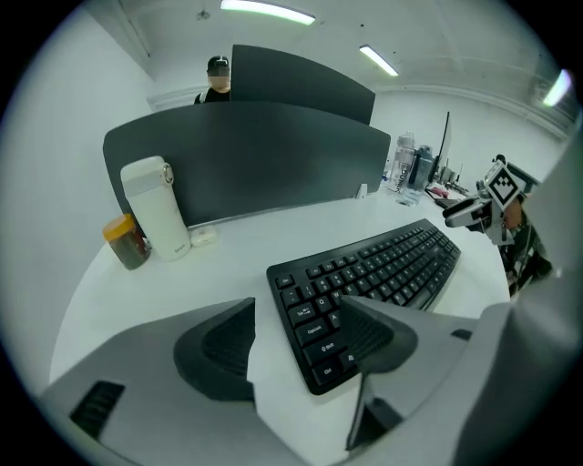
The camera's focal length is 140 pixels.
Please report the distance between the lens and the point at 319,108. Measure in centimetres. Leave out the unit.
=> 37.7
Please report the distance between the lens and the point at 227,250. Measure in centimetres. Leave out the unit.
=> 24.0
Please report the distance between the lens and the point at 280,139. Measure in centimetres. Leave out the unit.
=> 26.2
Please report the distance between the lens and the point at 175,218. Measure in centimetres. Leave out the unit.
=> 18.6
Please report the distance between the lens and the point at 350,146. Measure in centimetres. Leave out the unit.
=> 35.2
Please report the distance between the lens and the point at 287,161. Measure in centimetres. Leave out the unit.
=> 29.8
